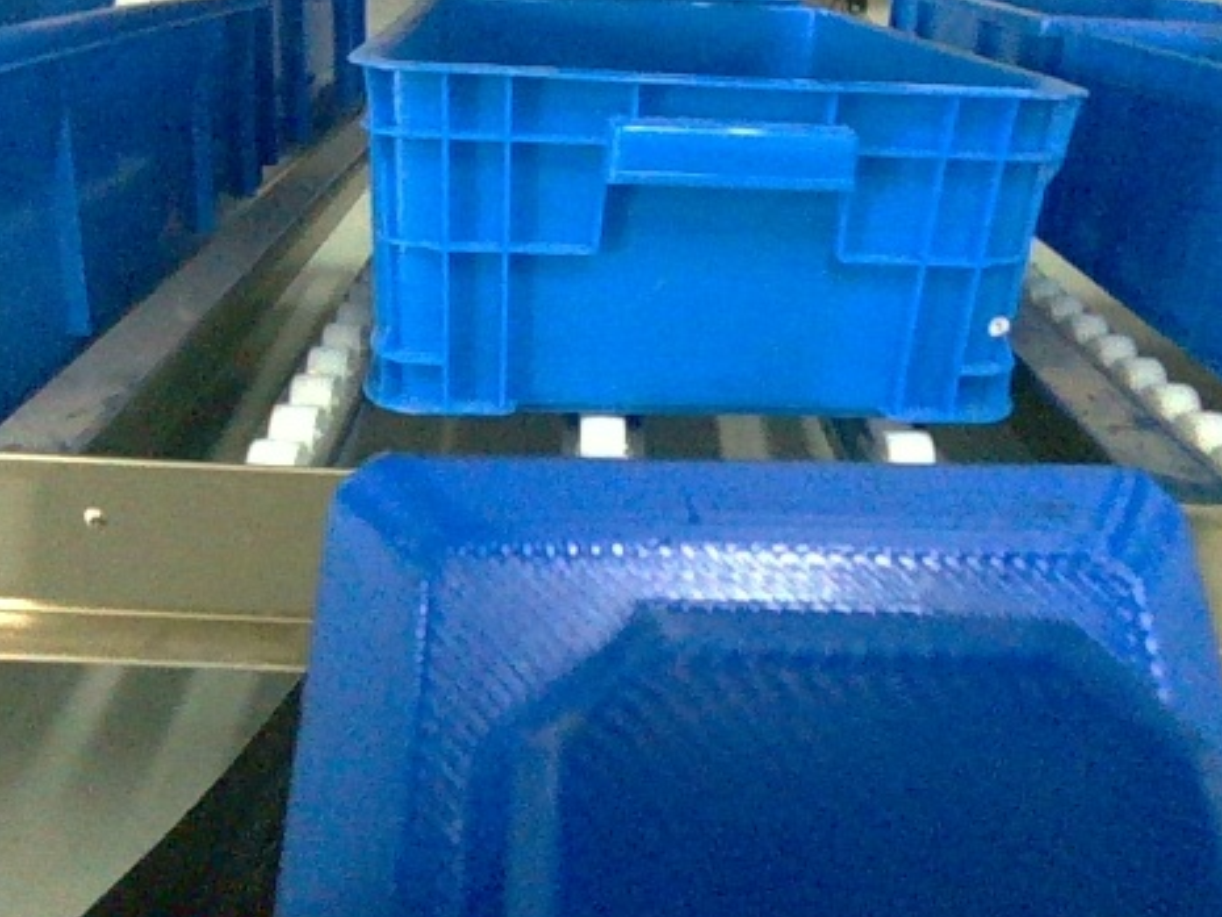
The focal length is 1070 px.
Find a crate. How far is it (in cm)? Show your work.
Pixel: (705, 211)
Opposite edges: (372, 191), (1042, 202)
Size in the image = √((1042 − 372)² + (202 − 191)²) = 670 px
Actual size ≈ 29.3 cm
Distance = focal length × actual size / size in the image = 1070 × 29.3 / 670 = 46.8 cm
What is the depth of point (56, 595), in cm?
43.3
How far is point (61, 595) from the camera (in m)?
0.433
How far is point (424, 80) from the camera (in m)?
0.427
